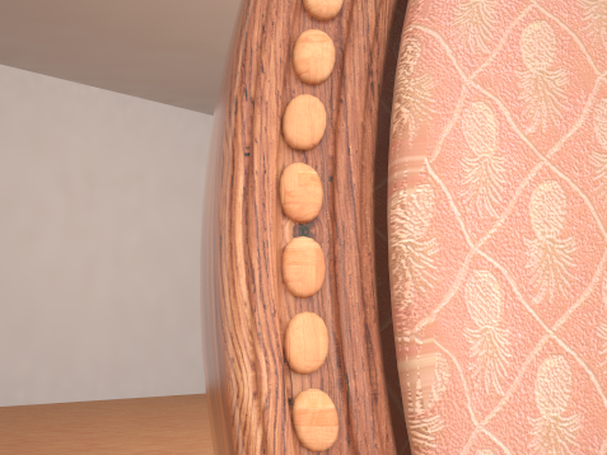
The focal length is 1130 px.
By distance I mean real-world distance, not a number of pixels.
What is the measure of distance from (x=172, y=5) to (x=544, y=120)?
11.2m

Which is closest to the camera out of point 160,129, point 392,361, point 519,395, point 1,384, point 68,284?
point 519,395

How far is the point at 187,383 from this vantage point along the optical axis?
51.0ft

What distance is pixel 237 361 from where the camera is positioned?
0.21 m

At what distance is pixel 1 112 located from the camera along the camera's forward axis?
13.1 metres

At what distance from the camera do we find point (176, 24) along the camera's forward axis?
38.7 feet

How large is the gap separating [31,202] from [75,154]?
1005 millimetres

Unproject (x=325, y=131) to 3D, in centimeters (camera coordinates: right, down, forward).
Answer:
(0, -2, 22)

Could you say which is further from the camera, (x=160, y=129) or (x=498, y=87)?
(x=160, y=129)

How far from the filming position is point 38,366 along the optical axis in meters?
13.3

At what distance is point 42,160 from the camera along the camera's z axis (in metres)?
13.6

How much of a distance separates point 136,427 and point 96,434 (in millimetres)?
698

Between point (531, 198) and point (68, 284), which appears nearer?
point (531, 198)

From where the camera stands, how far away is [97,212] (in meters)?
14.3

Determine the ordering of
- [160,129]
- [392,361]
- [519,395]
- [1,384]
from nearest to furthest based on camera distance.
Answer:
[519,395] → [392,361] → [1,384] → [160,129]

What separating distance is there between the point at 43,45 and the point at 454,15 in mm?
12669

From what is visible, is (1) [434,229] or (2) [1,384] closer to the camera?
(1) [434,229]

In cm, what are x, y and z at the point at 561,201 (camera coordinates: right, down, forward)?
(5, 0, 21)

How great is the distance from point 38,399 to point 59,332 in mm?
882

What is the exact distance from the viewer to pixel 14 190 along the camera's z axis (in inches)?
520

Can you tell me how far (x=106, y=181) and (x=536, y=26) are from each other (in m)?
14.5

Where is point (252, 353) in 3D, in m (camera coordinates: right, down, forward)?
(-0.01, 0.02, 0.21)

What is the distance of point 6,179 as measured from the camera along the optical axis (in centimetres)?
1311
